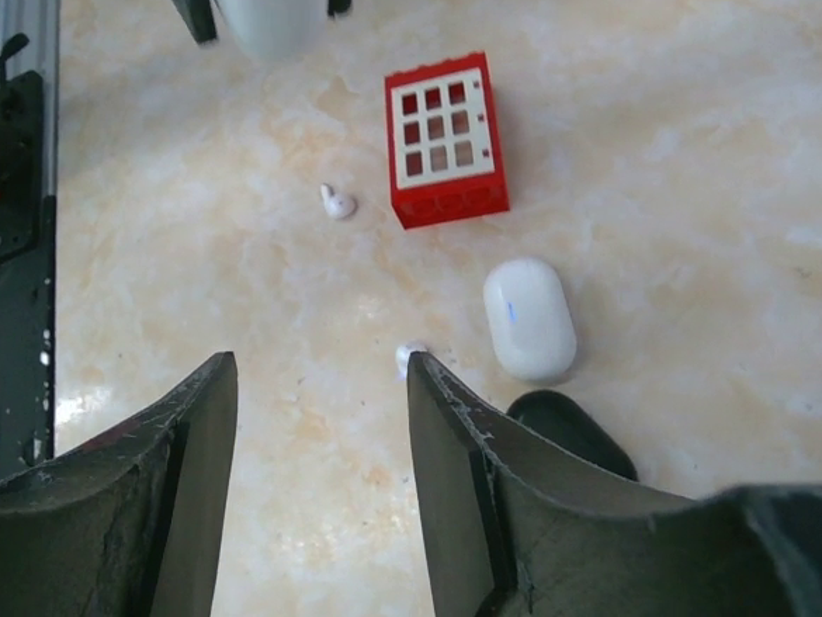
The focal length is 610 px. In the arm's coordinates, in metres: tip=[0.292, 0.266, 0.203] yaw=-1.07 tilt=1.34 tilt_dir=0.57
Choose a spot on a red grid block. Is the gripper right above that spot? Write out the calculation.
Red grid block: at (448, 184)
Where the gripper would land: (439, 480)
Offset right in the picture ≈ 0.023 m
Offset up in the picture ≈ 0.152 m
Picture right, in the arm's axes = (cos(yaw), sin(yaw)) = (cos(-1.07), sin(-1.07)) = (0.480, -0.877)
Picture up, in the arm's axes = (-sin(yaw), cos(yaw)) = (0.877, 0.480)
Move = offset right * picture right + offset up * picture up = 0.023 * (0.480, -0.877) + 0.152 * (0.877, 0.480) = (0.144, 0.053) m
New position = tip + move = (0.292, 0.266) + (0.144, 0.053) = (0.436, 0.319) m
Length of the move = sqrt(0.144^2 + 0.053^2) = 0.153 m
Lined up (within 0.02 m)? 0.153 >= 0.02, so no
